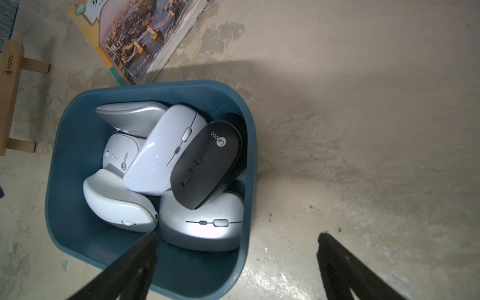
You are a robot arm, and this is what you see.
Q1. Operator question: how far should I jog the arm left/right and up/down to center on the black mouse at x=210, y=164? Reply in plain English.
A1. To line the gripper up with the black mouse at x=210, y=164, it should move 26 mm left and 4 mm up.

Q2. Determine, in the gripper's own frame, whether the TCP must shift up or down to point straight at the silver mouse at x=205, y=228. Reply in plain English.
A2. In gripper coordinates, pointing straight at the silver mouse at x=205, y=228 requires the gripper to move down.

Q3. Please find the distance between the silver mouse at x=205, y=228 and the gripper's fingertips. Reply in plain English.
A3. Measured at the fingertips, my distance to the silver mouse at x=205, y=228 is 85 mm.

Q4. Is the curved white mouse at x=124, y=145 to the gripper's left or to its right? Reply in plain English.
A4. With respect to the fingers, the curved white mouse at x=124, y=145 is located on the left.

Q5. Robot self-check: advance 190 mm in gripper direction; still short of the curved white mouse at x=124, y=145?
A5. no

